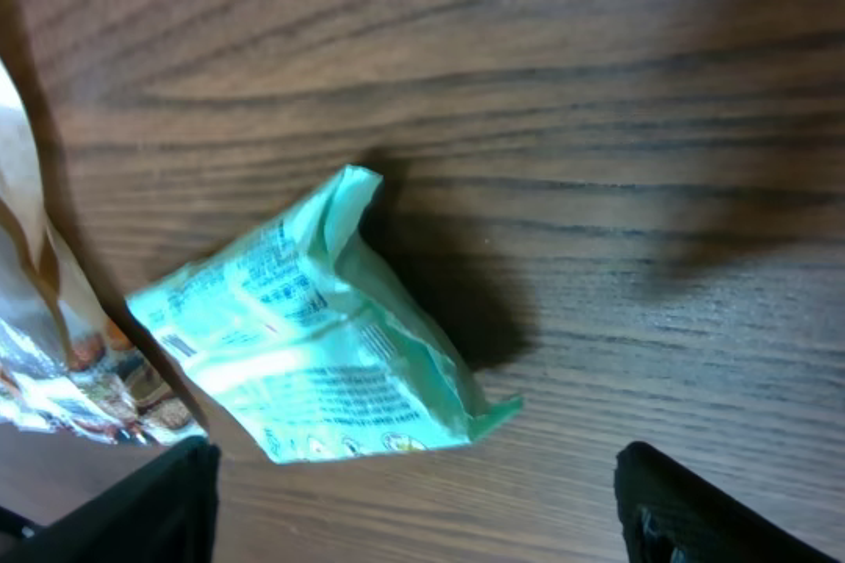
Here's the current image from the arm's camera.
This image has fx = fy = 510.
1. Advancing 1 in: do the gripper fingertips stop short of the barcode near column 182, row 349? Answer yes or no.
Yes.
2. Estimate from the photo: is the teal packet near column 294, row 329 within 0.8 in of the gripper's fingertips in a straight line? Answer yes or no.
No.
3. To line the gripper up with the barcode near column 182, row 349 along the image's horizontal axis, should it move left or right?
left
